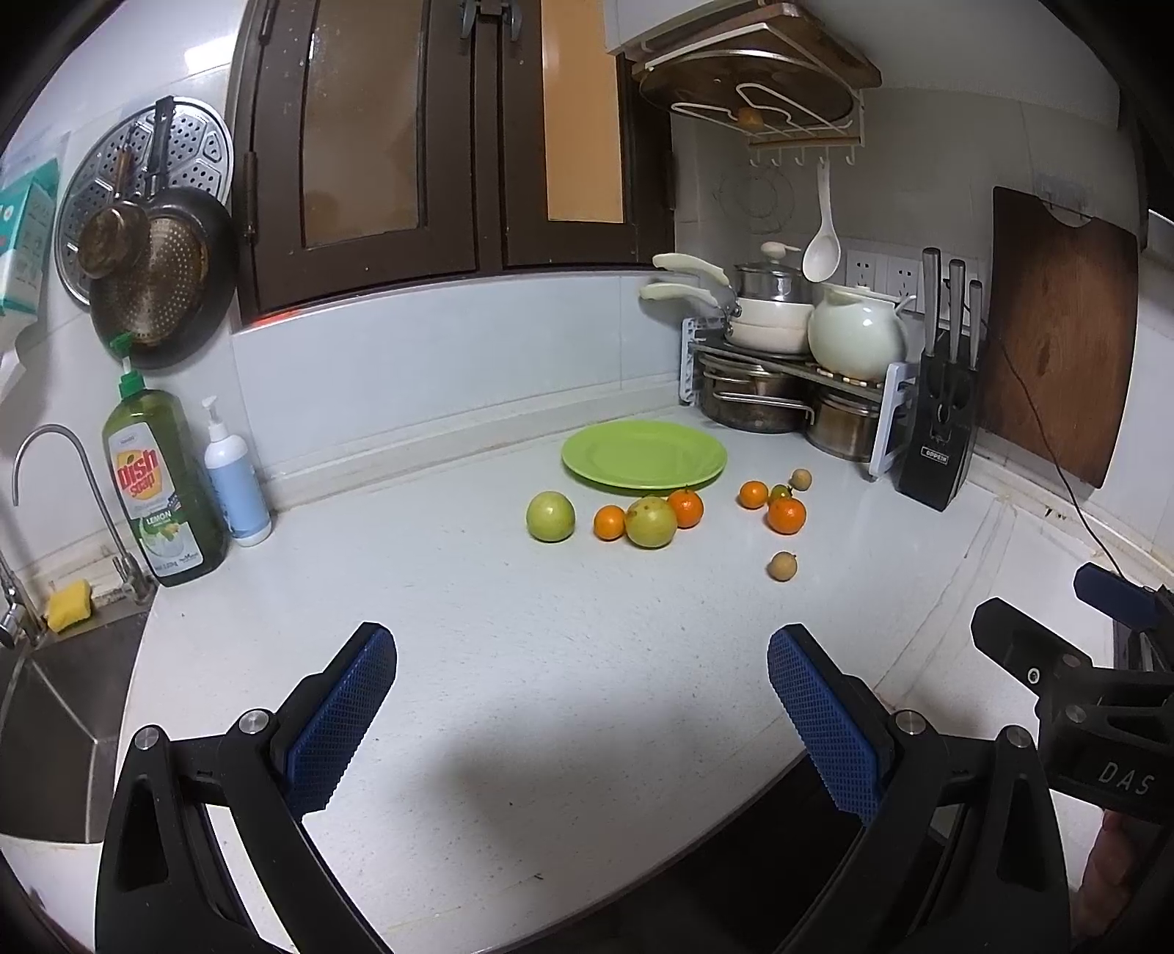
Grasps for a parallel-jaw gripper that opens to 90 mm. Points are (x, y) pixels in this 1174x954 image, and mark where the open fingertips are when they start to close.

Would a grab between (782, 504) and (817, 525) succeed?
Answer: No

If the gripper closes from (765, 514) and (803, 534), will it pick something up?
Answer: Yes

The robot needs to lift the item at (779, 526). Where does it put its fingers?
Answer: [[762, 520], [807, 525]]

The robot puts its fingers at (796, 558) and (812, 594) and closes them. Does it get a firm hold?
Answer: No

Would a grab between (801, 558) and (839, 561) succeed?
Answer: No

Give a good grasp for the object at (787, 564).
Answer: [[759, 572], [802, 575]]

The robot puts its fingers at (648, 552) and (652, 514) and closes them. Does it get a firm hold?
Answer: Yes

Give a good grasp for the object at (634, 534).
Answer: [[615, 539], [683, 526]]

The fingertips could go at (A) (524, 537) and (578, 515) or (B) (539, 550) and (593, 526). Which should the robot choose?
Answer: A

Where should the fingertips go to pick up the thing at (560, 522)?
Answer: [[522, 534], [580, 518]]

